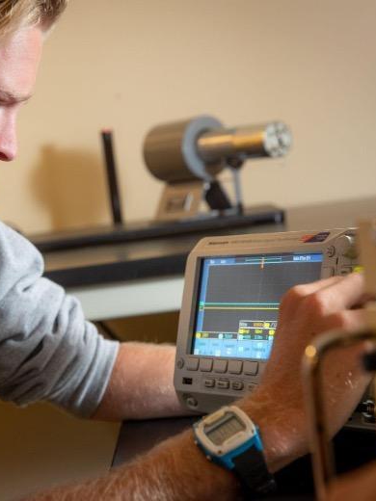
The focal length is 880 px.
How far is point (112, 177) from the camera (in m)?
2.471
